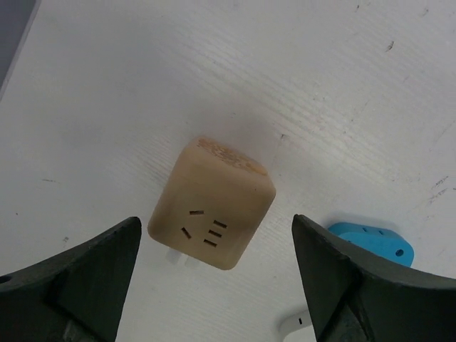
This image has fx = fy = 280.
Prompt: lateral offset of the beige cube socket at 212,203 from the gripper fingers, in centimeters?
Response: left 0.2

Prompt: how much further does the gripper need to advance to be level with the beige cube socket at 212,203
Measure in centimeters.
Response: 0.5

